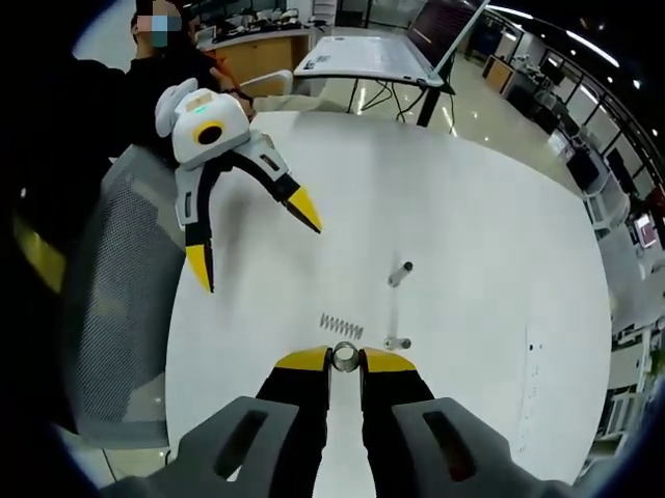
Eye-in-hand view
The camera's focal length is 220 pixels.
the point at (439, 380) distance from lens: 23.4 cm.
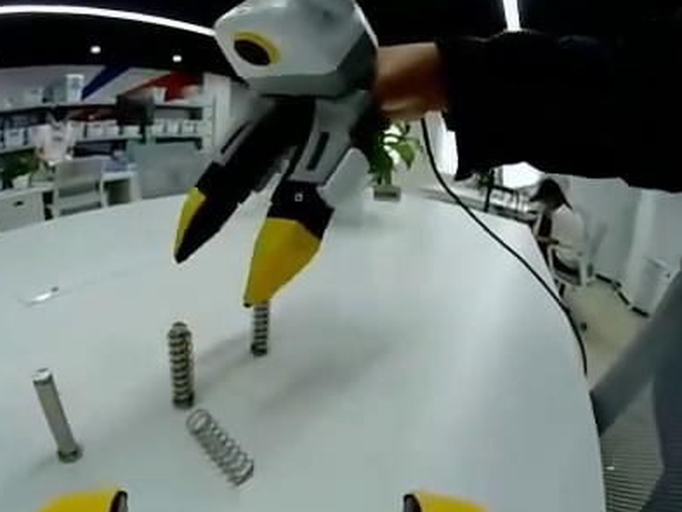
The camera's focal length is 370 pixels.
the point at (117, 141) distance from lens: 467.9 cm.
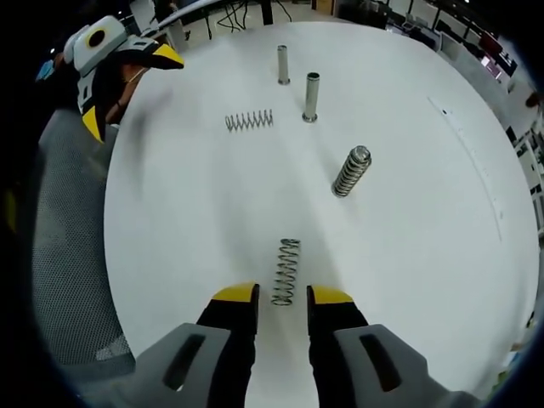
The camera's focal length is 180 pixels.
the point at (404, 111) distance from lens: 18.3 cm.
